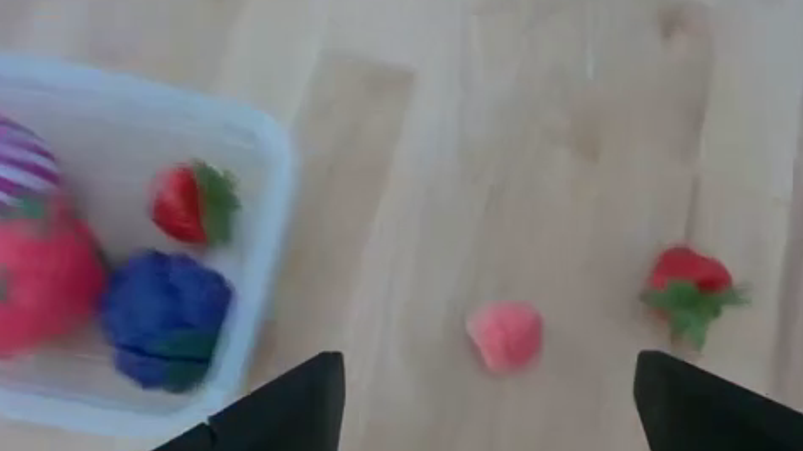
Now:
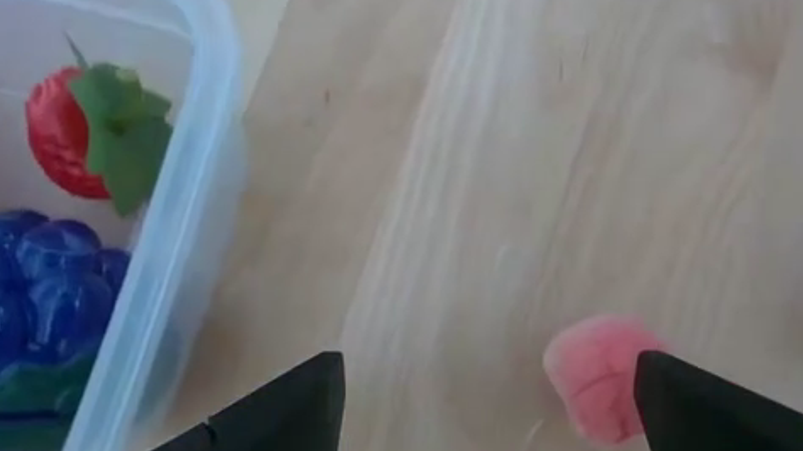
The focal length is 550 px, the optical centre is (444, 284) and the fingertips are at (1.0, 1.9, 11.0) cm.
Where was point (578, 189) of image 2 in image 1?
[485, 226]
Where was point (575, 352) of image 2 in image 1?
[484, 321]
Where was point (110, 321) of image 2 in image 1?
[227, 313]
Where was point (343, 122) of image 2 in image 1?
[340, 188]
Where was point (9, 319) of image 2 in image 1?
[172, 308]
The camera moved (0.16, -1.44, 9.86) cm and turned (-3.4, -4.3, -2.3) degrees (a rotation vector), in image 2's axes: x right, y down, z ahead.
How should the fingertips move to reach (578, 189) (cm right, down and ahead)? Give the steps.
In image 1: (485, 226)
Lens distortion: small
Corrected for the turn = (485, 226) rotated by (3.4, 4.3, 2.3) degrees = (530, 195)
Parallax in x = 530 - 578 = -48 px
Pixels from centre = 530 - 444 = 86 px
Depth = (focal length * move right - pixels from centre * move ahead) / parallax = (550 * 0.16 - 86 * 9.86) / (-48) = (88 - 847.96) / (-48) = -759.96 / (-48) = 15.8 cm
Right of the camera = (x - centre x) * depth / focal length = (578 - 444) * 15.8 / 550 = 3.8 cm
Down from the camera = (y - centre y) * depth / focal length = (189 - 284) * 15.8 / 550 = -2.7 cm
From the fingertips = (right, down, depth) - fingertips = (3.8, -2.7, 15.8) - (1.0, 1.9, 11.0) = (2.8, -4.6, 4.8) cm
Between the fingers? no
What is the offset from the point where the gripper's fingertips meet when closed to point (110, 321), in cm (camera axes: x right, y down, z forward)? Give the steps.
In image 1: (227, 313)
Lens distortion: small
Corrected for the turn = (227, 313) rotated by (3.4, 4.3, 2.3) degrees = (273, 272)
Parallax in x = 273 - 110 = 163 px
Pixels from centre = 273 - 444 = -171 px
Depth = (focal length * move right - pixels from centre * move ahead) / parallax = (550 * 0.16 - (-171) * 9.86) / 163 = (88 - (-1686.06)) / 163 = 1774.06 / 163 = 10.9 cm
Right of the camera = (x - centre x) * depth / focal length = (110 - 444) * 10.9 / 550 = -6.6 cm
Down from the camera = (y - centre y) * depth / focal length = (321 - 284) * 10.9 / 550 = 0.7 cm
From the fingertips = (right, down, depth) - fingertips = (-6.6, 0.7, 10.9) - (1.0, 1.9, 11.0) = (-7.6, -1.2, -0.1) cm
Between the fingers? no
